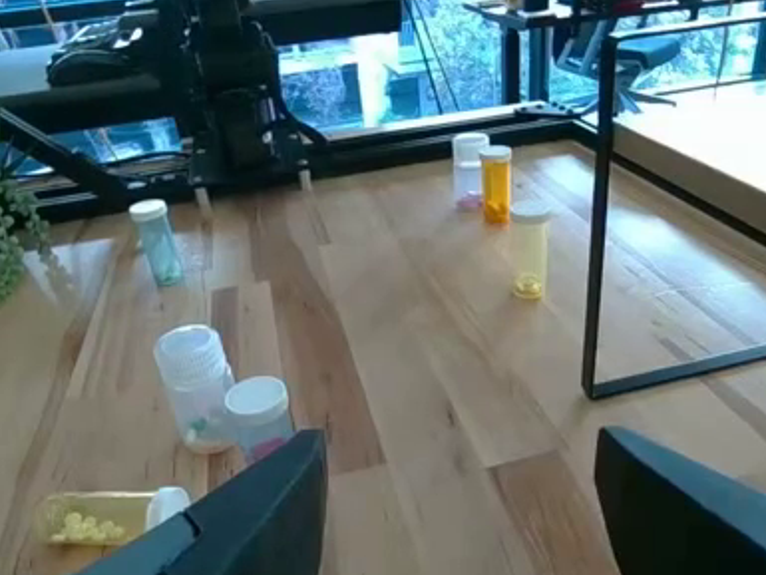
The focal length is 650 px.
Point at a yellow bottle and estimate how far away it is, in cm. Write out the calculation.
Location: (498, 154)
Edge pixels: (495, 146), (495, 223)
Span in the image = 223 - 146 = 77 px
Actual span ~ 6.4 cm
Depth = focal length * actual span / span in the image = 650 * 6.4 / 77 = 54.0 cm
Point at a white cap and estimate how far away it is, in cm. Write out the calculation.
Location: (191, 365)
Edge pixels: (157, 365), (222, 347)
Span in the image = sqrt((222 - 157)**2 + (365 - 347)**2) = 67 px
Actual span ~ 3.2 cm
Depth = focal length * actual span / span in the image = 650 * 3.2 / 67 = 31.0 cm
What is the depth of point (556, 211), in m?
0.568
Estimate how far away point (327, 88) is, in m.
2.716
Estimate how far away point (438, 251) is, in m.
0.521
